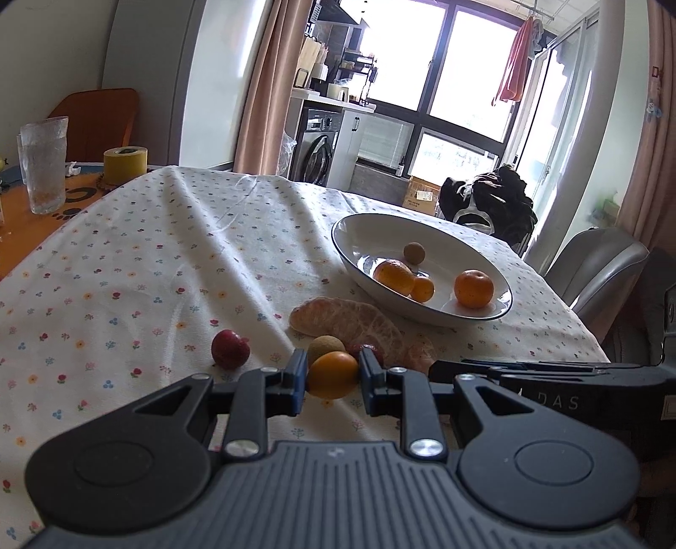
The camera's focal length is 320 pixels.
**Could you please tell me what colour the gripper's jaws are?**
The gripper's jaws are black.

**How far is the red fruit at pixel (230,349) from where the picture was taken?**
Approx. 18.4 cm.

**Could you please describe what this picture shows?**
A black gripper reaches over a table with a patterned cloth, where various fruits lie on the cloth and in a bowl, in a bright room with large windows.

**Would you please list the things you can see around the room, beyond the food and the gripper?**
I can see curtains, large windows, chairs, a front-loading washing machine, a cardboard box, a clear drinking glass and a roll of yellow tape.

